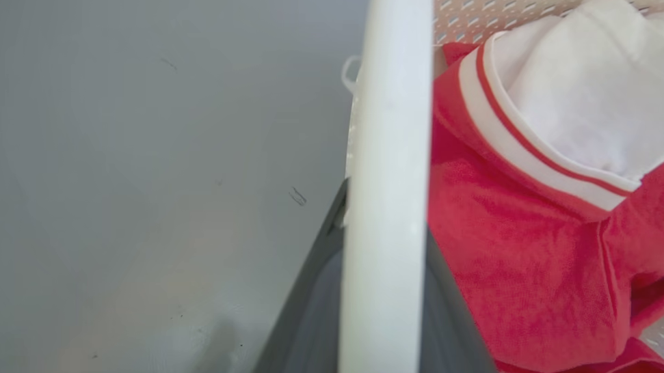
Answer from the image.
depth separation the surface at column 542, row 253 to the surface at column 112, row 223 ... 214 mm
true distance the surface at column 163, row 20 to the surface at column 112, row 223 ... 214 mm
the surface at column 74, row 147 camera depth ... 340 mm
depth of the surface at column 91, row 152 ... 343 mm
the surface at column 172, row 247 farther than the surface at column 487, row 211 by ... 228 mm
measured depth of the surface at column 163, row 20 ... 350 mm
